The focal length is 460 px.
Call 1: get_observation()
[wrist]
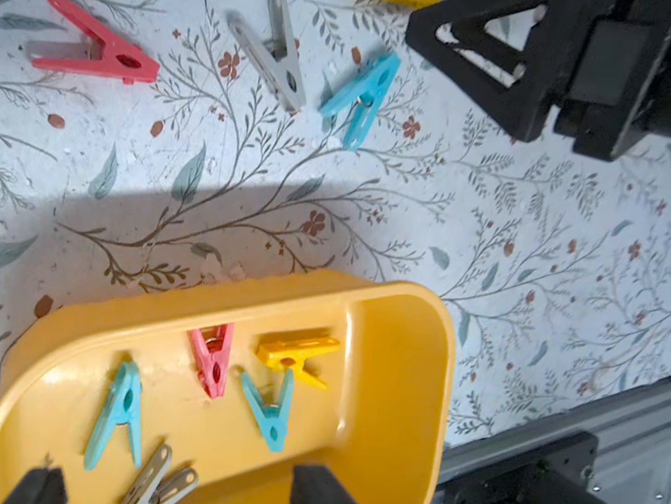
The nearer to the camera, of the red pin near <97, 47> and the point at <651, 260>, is the red pin near <97, 47>.
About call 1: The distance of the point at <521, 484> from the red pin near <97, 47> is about 476 millimetres.
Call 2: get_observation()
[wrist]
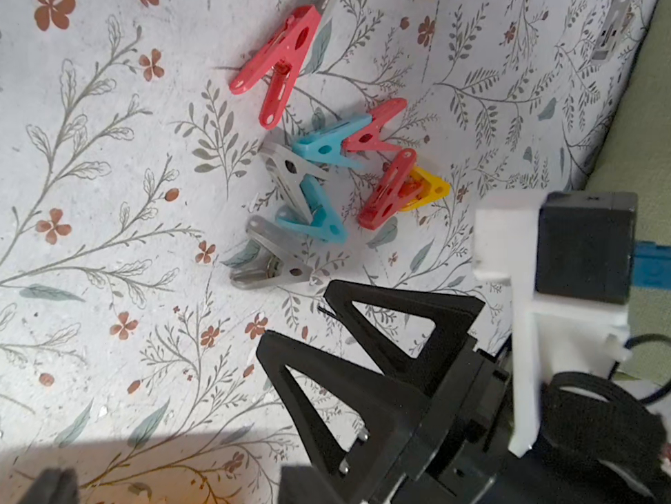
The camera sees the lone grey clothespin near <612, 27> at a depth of 523 millimetres.
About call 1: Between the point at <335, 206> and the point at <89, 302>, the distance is 158 millimetres.
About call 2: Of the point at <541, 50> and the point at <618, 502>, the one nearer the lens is the point at <618, 502>.
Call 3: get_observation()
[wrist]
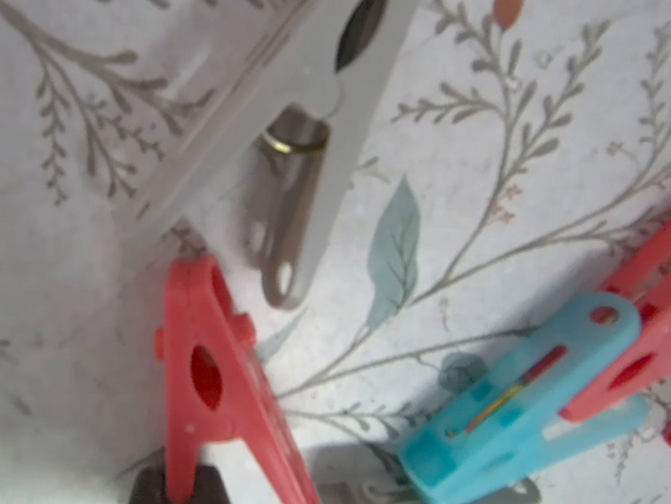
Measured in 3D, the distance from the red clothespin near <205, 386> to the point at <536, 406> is 72 millimetres.
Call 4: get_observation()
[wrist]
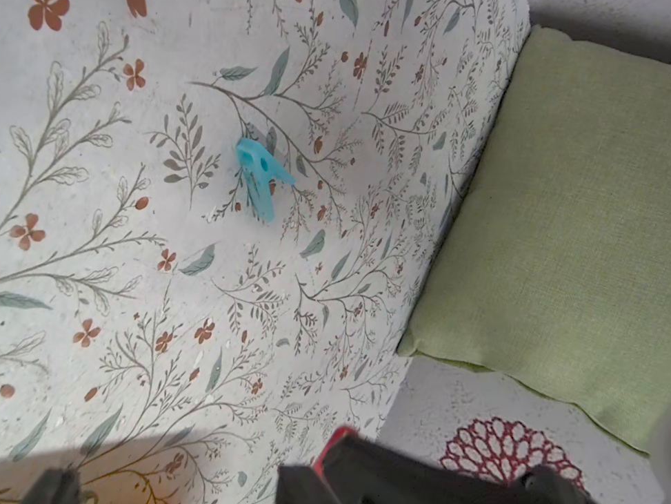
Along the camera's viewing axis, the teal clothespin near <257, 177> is 264 millimetres out.
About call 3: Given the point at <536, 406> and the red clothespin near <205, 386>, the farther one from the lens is the point at <536, 406>.
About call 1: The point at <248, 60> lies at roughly 240 millimetres from the camera.
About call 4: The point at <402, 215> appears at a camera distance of 516 millimetres.
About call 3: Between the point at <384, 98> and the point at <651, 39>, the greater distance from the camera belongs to the point at <651, 39>.
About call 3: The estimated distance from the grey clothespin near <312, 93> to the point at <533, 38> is 50 millimetres.
